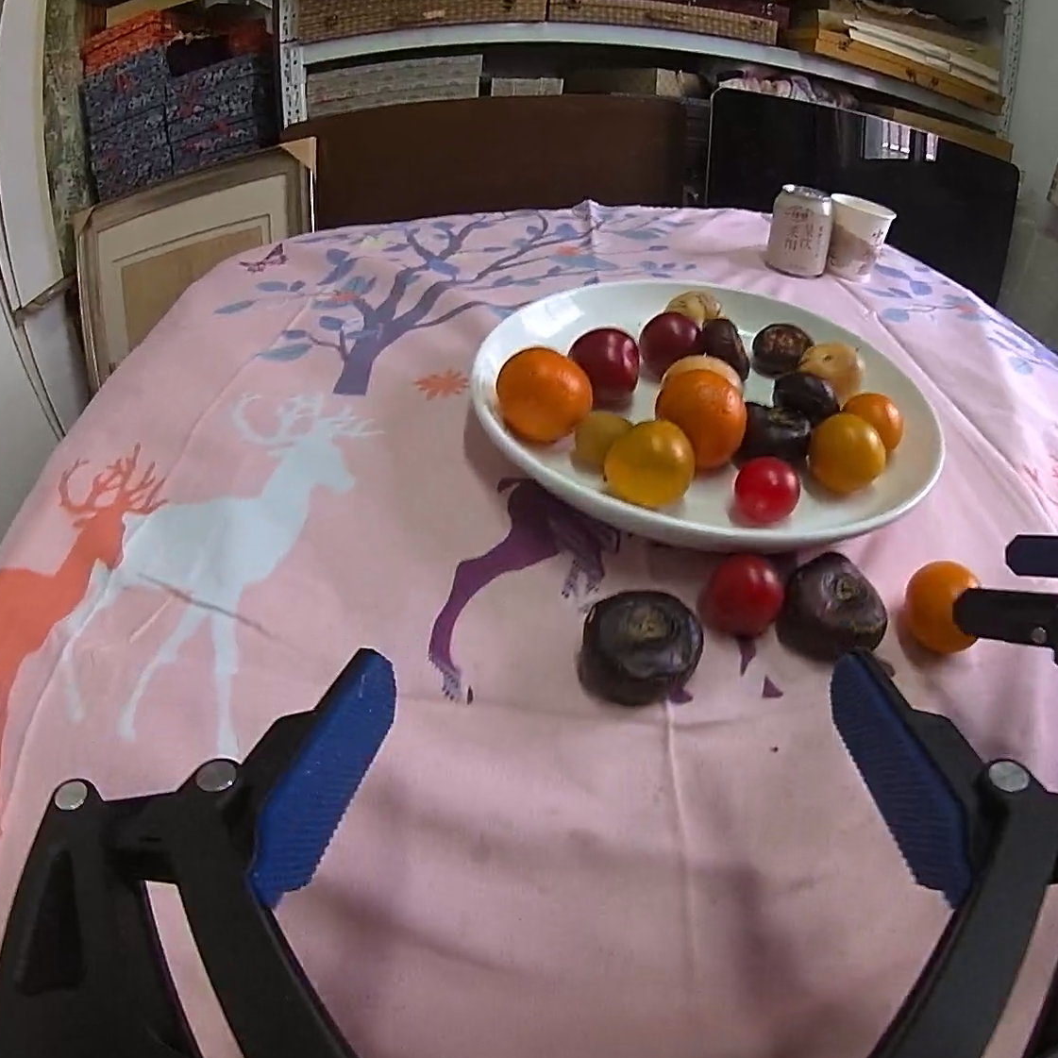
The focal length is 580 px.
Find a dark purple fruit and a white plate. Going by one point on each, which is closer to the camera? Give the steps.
Dark purple fruit: at (642, 634), depth ≈ 19.1 cm
White plate: at (918, 483), depth ≈ 24.9 cm
Compare the depths: 19.1 < 24.9
Closer: dark purple fruit
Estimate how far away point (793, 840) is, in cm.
15.3
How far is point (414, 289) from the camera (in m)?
0.455
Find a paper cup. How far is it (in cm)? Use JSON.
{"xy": [862, 235], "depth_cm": 52.5}
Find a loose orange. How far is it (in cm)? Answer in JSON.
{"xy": [937, 606], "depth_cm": 19.9}
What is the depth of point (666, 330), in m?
0.326
